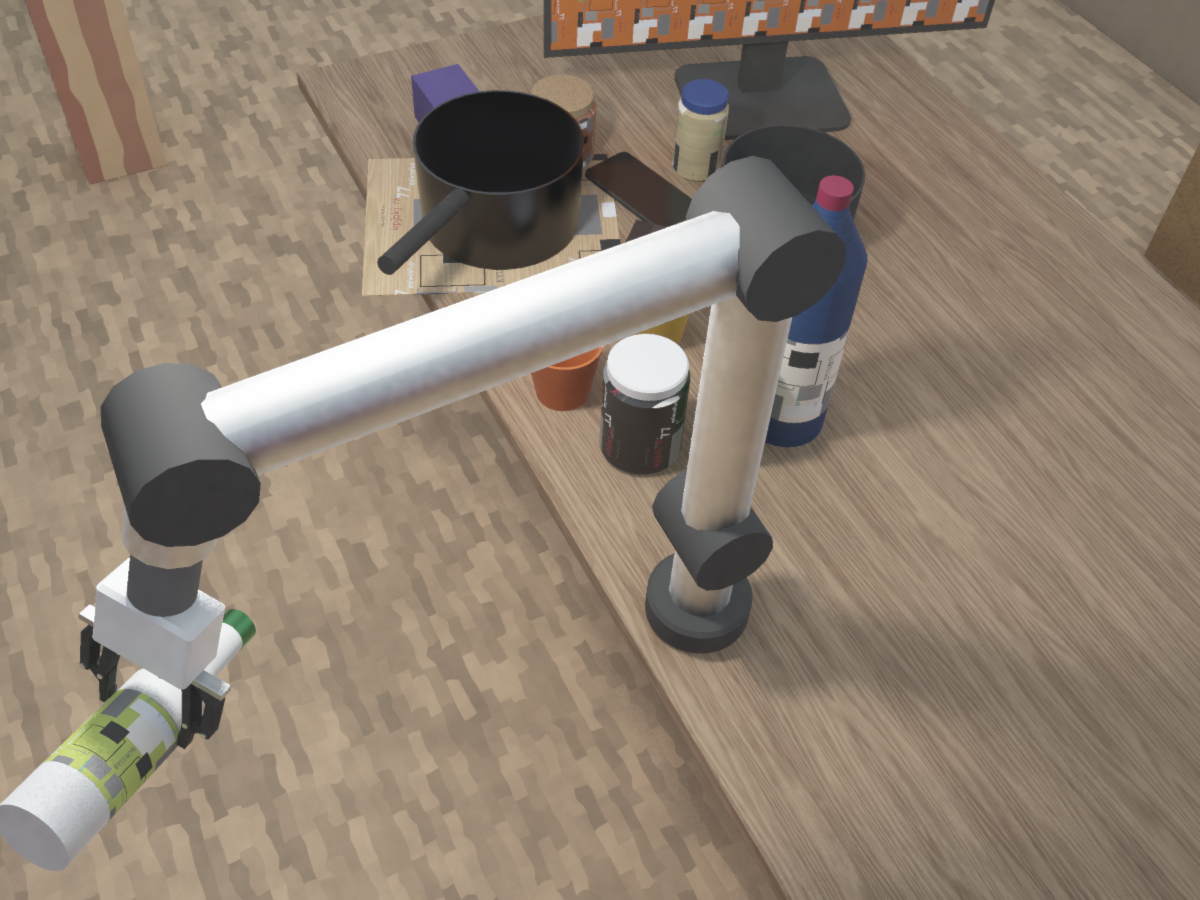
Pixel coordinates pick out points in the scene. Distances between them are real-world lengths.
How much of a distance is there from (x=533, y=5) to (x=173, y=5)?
85.2 cm

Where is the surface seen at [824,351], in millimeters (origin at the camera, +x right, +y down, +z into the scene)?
(219, -96, 1202)

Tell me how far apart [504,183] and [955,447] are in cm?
65.1

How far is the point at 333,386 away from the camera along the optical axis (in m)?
0.733

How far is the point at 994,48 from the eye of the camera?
2.945m

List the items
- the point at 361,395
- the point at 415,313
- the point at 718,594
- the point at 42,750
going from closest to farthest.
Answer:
the point at 361,395, the point at 718,594, the point at 42,750, the point at 415,313

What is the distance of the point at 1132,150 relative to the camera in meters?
2.706

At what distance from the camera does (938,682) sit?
113.6 centimetres

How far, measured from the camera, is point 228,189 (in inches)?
98.37

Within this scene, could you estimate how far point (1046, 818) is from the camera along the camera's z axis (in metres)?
1.055

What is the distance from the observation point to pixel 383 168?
1.581m

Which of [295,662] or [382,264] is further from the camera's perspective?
[295,662]

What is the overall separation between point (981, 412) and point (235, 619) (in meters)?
0.821

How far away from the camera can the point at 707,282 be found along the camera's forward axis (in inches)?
30.99

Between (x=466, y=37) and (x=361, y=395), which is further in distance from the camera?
(x=466, y=37)

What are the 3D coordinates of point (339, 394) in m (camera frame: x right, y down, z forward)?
(-0.155, -0.033, 0.733)

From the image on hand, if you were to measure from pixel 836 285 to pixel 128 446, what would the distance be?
2.181 feet
